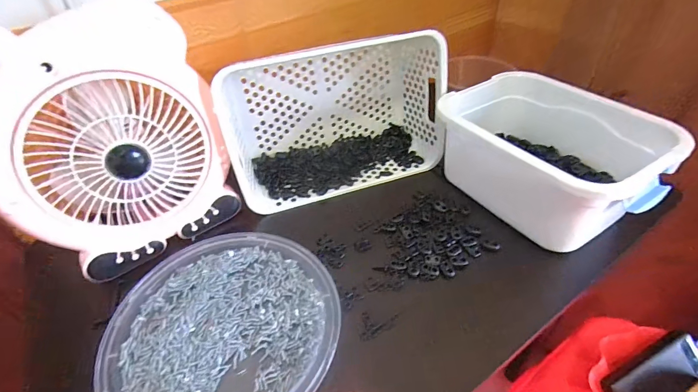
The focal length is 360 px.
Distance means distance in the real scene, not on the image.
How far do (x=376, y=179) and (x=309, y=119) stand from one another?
15.0cm

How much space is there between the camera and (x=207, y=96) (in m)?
0.43

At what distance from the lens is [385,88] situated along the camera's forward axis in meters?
0.60

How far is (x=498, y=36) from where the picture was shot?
3.056 ft

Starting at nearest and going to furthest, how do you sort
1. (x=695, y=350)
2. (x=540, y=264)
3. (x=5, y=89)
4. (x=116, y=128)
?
1. (x=5, y=89)
2. (x=116, y=128)
3. (x=540, y=264)
4. (x=695, y=350)

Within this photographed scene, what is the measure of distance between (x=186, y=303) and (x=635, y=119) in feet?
1.89

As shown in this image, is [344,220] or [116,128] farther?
[344,220]

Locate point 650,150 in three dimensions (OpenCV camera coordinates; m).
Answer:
(0.365, -0.056, 0.435)

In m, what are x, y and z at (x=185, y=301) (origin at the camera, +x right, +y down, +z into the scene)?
(-0.186, 0.119, 0.409)

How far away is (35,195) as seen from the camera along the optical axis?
1.204 ft

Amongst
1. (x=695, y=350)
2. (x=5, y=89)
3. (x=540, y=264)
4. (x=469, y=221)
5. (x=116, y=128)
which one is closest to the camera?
(x=5, y=89)

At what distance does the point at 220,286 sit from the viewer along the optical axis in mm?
422

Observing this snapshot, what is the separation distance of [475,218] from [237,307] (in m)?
0.32

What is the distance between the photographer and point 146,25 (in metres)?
0.37

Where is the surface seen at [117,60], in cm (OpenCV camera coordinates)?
(-23.5, -13.7, 36.4)

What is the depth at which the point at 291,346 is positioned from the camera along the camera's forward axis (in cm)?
36.5

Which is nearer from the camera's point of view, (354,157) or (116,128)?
(116,128)

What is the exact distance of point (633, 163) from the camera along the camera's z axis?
1.515 feet

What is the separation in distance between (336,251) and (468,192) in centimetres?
20.9

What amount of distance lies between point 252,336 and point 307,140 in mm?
333

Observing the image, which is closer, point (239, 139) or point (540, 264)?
point (540, 264)

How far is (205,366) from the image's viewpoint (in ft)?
1.16

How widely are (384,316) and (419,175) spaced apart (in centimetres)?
24.3
